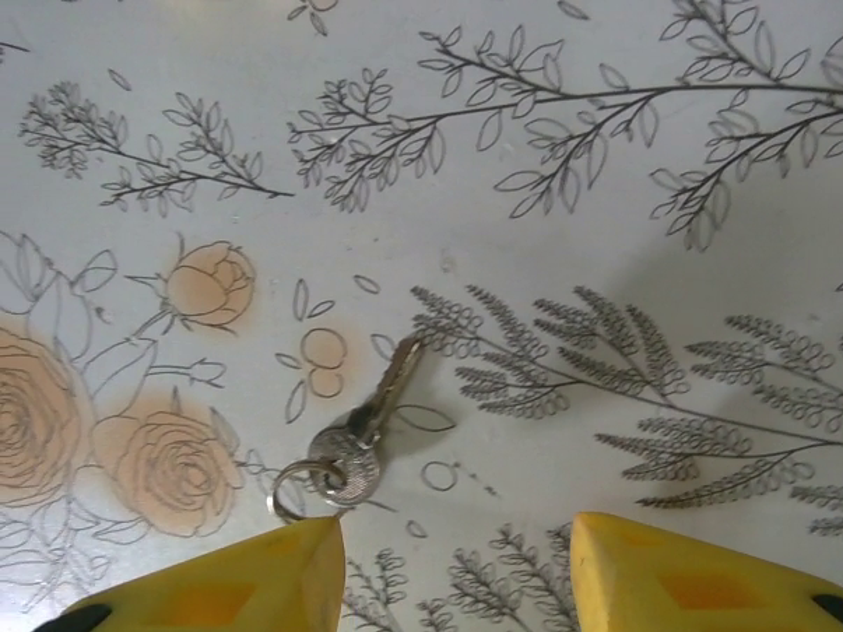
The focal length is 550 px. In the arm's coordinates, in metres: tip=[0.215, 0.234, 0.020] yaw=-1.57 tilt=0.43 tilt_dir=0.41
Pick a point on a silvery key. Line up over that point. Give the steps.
Silvery key: at (361, 436)
Going straight down, the gripper lands at: (466, 523)
Gap right in the image ≈ -0.020 m
Gap up in the image ≈ 0.016 m
Image right, in the arm's axes = (cos(yaw), sin(yaw)) = (cos(-1.57), sin(-1.57)) = (0.001, -1.000)
Image up, in the arm's axes = (-sin(yaw), cos(yaw)) = (1.000, 0.001)
Move = gap right * image right + gap up * image up = -0.020 * (0.001, -1.000) + 0.016 * (1.000, 0.001) = (0.016, 0.020) m
Target = tip + move = (0.215, 0.234) + (0.016, 0.020) = (0.231, 0.254) m
Distance to move = sqrt(0.016^2 + 0.020^2) = 0.026 m
Lined up already (within 0.02 m)? 0.026 >= 0.02, so no
